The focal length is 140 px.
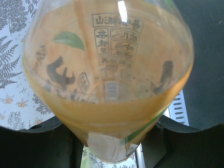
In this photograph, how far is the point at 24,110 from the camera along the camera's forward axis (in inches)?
13.07

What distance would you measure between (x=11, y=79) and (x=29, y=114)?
100mm

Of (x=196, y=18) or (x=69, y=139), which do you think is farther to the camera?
(x=196, y=18)

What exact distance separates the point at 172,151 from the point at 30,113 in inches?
13.82

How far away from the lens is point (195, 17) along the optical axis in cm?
34.2

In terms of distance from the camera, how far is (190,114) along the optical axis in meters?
0.320

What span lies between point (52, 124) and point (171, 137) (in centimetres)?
6.4

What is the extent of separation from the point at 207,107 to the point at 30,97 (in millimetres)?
427

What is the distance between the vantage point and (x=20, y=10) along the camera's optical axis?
1.173 ft

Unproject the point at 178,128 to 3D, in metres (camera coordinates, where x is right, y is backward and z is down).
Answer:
(0.036, -0.072, 0.024)

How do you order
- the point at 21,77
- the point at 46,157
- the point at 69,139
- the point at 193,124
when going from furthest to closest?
the point at 21,77, the point at 193,124, the point at 69,139, the point at 46,157

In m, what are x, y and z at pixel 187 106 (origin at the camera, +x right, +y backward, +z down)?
(0.182, -0.322, 0.054)

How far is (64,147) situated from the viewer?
0.081m

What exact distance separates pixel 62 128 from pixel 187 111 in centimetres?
32.2

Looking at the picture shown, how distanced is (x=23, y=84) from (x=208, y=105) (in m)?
0.451

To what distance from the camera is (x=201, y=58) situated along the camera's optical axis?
1.088ft

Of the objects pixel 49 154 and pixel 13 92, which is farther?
pixel 13 92

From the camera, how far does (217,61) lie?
1.081 feet

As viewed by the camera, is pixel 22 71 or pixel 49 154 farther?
pixel 22 71

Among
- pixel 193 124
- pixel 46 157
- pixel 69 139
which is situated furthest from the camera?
pixel 193 124

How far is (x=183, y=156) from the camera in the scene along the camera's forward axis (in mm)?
54

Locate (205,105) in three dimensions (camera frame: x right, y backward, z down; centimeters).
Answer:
(22.5, -32.1, 5.0)

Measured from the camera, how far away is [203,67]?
1.081 feet
